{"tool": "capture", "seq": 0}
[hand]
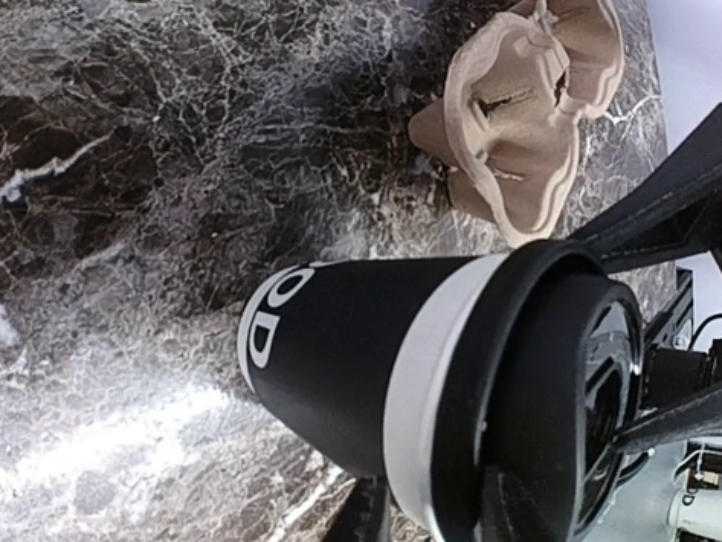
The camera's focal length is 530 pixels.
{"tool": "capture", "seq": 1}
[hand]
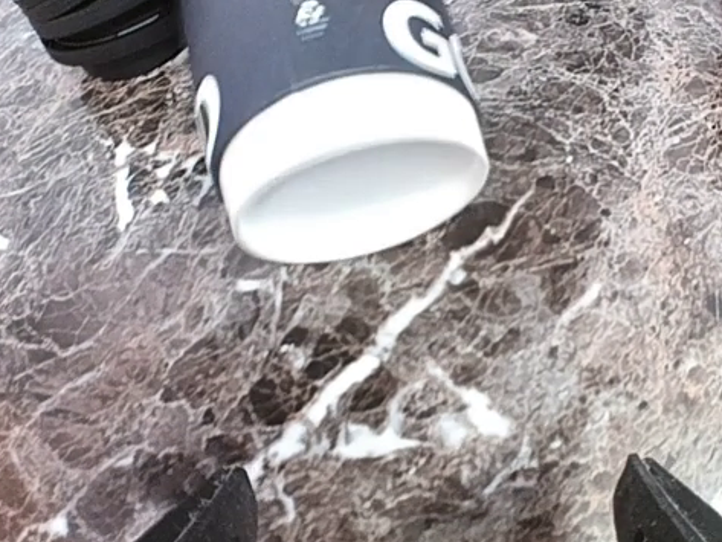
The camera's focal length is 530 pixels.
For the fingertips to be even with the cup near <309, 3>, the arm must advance 5 cm.
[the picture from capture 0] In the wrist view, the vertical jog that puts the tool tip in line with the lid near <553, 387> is 2 cm up.
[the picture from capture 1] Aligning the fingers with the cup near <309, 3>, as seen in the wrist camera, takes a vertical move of 9 cm up.
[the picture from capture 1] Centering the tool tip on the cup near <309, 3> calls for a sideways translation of 3 cm to the left.
